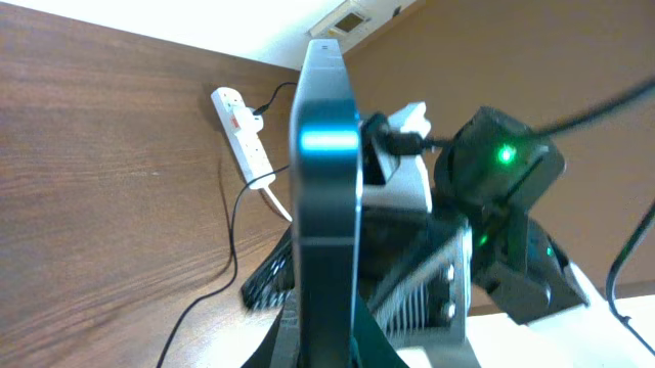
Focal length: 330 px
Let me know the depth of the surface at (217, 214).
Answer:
0.551 meters
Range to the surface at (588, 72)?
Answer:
0.735 meters
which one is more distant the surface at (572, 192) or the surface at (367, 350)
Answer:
The surface at (572, 192)
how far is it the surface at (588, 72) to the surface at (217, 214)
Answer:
0.844 meters
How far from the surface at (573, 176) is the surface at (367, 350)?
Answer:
0.902 meters
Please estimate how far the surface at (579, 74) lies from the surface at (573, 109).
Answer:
0.079 meters
